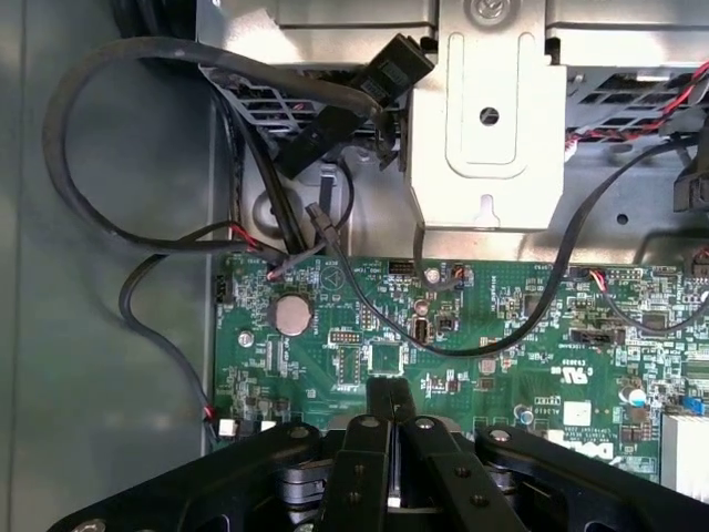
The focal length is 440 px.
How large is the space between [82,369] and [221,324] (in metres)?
0.099

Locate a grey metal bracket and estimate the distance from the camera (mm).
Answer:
[479, 111], 138 mm

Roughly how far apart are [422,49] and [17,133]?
4.40 inches

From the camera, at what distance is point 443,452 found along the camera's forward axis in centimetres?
9.4

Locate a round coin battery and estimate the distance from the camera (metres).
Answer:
(290, 314), 0.220 metres

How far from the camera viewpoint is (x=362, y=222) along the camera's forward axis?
0.237 m

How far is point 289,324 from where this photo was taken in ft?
0.722

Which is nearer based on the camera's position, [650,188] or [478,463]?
[478,463]

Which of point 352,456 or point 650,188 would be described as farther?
point 650,188

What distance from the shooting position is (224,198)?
232mm

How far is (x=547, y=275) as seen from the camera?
217 mm

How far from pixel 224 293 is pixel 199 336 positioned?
0.079 feet

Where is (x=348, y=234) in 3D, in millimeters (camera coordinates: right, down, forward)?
(-3, -20, 238)

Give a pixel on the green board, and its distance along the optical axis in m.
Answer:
(499, 334), 0.218 m

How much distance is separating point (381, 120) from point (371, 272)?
0.294 feet

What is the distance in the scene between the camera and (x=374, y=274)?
0.730 ft

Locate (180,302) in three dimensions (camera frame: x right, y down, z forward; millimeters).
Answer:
(-77, 14, 192)

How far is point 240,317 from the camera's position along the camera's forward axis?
0.227 meters

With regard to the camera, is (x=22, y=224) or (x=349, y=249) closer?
(x=22, y=224)

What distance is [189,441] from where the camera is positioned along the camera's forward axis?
0.207 metres
